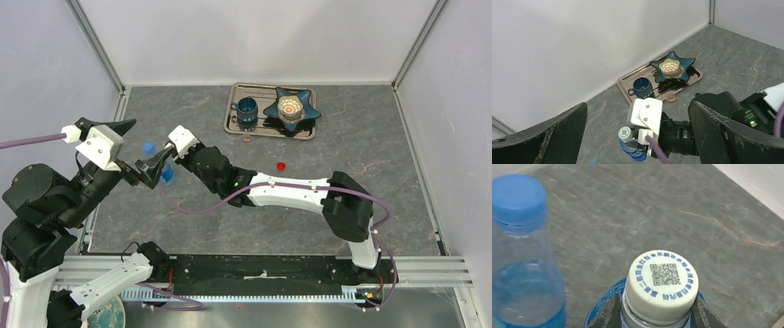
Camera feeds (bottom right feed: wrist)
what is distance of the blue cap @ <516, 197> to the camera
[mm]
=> 182 millimetres
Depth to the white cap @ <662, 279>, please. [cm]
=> 13.4 centimetres
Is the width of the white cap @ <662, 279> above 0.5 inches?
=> yes
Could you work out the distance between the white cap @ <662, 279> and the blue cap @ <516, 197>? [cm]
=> 10.3 centimetres
